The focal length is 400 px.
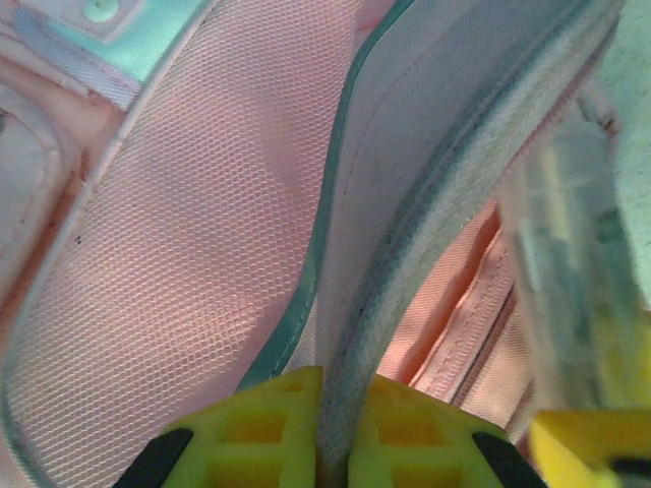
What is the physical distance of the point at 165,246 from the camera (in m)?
0.133

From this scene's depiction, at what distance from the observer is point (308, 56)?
0.493 feet

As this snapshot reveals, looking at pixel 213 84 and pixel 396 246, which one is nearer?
pixel 396 246

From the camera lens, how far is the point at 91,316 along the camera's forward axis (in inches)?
5.07

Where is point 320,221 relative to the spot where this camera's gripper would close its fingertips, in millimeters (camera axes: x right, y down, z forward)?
(-3, -42, 53)

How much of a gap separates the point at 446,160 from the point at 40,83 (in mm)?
144

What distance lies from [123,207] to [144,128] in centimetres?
2.9

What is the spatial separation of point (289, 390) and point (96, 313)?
85 millimetres

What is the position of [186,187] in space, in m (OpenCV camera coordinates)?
(-0.048, -0.019, 0.137)

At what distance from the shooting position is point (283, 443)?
0.060m

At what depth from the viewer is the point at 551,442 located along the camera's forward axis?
9.2 centimetres

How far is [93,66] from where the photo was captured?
0.136 meters

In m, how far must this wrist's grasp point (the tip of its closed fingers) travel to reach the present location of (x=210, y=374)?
0.058

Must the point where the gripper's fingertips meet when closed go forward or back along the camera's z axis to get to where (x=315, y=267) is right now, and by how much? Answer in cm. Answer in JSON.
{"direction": "forward", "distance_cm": 5.0}

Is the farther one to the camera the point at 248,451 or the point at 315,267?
the point at 315,267

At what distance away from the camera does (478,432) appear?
0.204ft

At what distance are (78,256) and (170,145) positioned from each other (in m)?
0.048

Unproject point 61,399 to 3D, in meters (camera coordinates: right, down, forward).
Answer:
(-0.085, 0.050, 0.126)

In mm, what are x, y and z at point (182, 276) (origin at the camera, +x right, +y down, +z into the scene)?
(-48, 11, 134)

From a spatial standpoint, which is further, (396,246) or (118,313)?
(118,313)

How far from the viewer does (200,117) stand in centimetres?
14.0

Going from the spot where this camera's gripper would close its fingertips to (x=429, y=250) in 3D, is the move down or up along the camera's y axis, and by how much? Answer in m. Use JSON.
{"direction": "up", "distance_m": 0.033}

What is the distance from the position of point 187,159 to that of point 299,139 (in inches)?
1.60

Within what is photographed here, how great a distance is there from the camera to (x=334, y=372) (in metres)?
0.066

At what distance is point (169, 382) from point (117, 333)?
0.077ft
